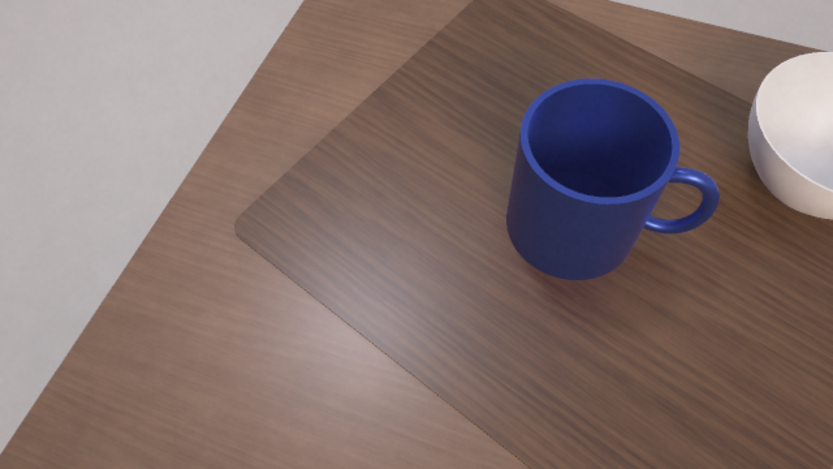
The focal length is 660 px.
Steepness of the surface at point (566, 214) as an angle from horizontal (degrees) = 90
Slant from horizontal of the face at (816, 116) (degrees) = 54
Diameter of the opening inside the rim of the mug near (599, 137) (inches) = 3
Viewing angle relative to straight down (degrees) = 30
